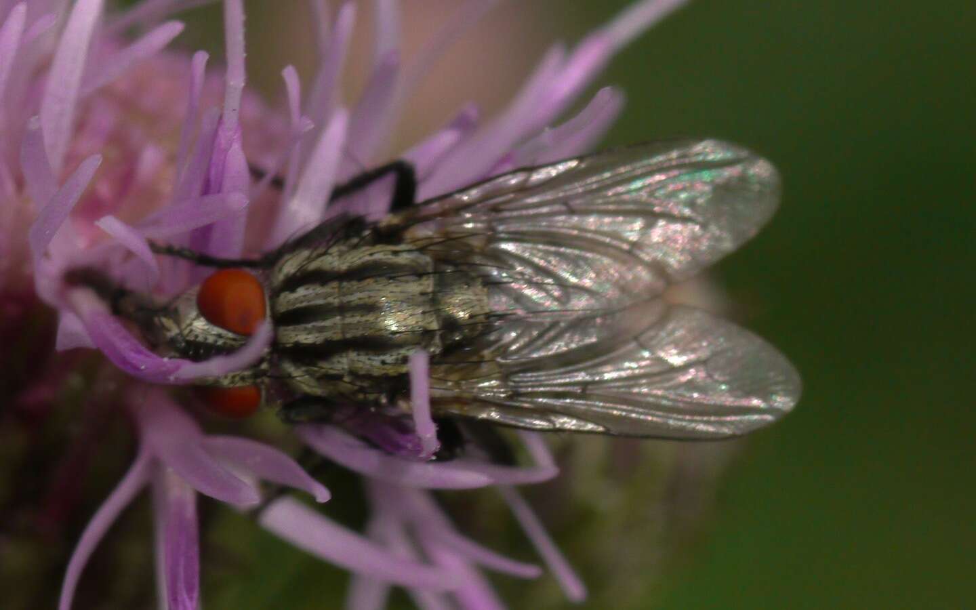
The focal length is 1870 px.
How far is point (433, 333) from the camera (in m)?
0.026
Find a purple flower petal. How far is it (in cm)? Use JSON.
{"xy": [385, 461], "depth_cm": 2.6}
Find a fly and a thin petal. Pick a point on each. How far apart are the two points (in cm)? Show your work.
Fly: pixel (501, 301), depth: about 2.7 cm
Thin petal: pixel (146, 357), depth: about 2.5 cm
Gap in the image plane: about 0.5 cm
Depth gap = 2.7 - 2.5 = 0.2 cm
Straight-line distance = sqrt(gap in the image plane^2 + depth gap^2) = sqrt(0.5^2 + 0.2^2) = 0.5 cm
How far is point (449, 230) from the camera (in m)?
0.028
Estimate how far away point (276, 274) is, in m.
0.026
